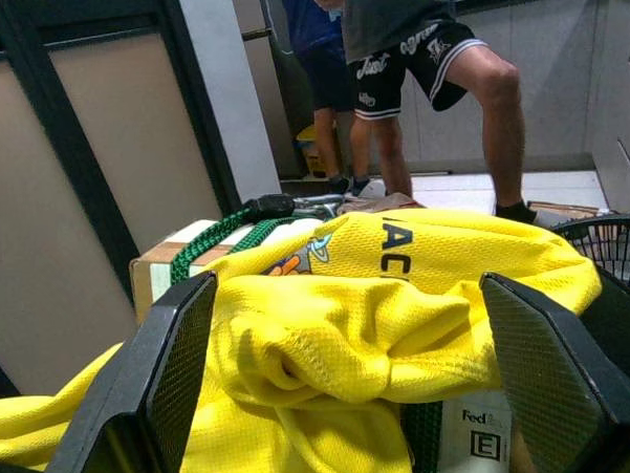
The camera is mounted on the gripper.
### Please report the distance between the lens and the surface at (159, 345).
Estimated at 77 millimeters.

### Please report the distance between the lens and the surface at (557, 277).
Estimated at 139 millimeters.

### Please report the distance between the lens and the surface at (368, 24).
Estimated at 1096 millimeters.

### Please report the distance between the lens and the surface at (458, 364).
Estimated at 128 millimeters.

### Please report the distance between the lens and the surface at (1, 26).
Estimated at 654 millimeters.

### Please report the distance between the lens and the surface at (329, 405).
Estimated at 148 millimeters.

